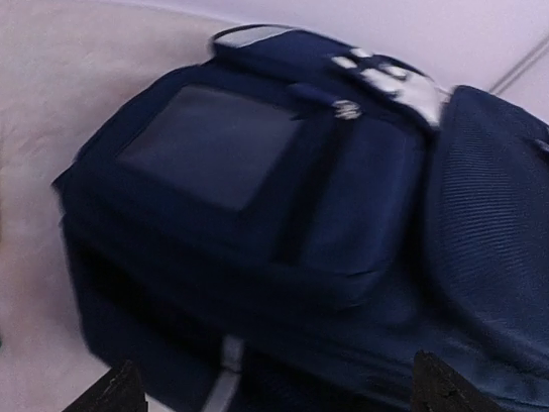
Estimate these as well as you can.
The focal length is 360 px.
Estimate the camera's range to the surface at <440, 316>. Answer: Roughly 0.132 meters
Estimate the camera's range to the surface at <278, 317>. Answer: Roughly 0.140 meters
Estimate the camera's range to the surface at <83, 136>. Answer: Roughly 0.270 meters
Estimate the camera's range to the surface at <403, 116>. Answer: Roughly 0.195 meters
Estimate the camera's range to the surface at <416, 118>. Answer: Roughly 0.194 meters
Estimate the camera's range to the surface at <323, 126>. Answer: Roughly 0.183 meters
